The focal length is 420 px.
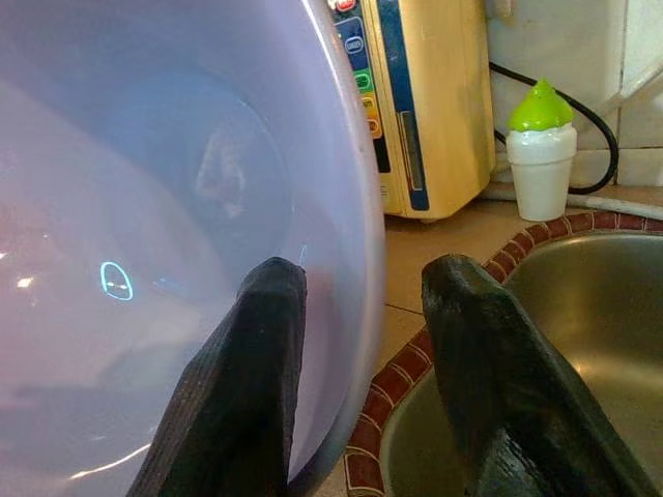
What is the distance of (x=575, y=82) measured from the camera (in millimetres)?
399

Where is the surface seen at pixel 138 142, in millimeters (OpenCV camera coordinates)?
(-56, -29, 120)

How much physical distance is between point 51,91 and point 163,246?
52 mm

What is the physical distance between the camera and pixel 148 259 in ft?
0.426

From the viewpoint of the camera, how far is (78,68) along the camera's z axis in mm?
110

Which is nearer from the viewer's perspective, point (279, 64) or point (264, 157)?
point (279, 64)

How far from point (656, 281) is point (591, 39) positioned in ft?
0.736

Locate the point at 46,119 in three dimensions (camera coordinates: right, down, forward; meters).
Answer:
(-0.081, -0.035, 0.117)

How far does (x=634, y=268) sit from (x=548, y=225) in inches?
2.89

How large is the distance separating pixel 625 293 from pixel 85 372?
15.42 inches

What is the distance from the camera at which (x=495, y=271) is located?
322 mm

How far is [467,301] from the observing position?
7.4 centimetres

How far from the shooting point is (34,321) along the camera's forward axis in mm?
124

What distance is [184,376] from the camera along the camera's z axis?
0.065m

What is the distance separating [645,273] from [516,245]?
0.105 meters

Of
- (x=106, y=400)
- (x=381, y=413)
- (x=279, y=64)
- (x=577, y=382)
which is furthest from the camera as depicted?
(x=381, y=413)

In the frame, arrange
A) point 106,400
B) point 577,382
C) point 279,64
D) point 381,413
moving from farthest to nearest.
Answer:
1. point 381,413
2. point 106,400
3. point 279,64
4. point 577,382

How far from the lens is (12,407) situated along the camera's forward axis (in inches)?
4.69

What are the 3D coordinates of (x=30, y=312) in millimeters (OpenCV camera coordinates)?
(-91, 21, 124)

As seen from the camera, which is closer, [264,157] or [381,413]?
[264,157]

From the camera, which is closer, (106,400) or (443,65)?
(106,400)

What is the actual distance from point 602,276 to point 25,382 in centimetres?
39.4

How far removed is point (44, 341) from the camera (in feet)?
0.408
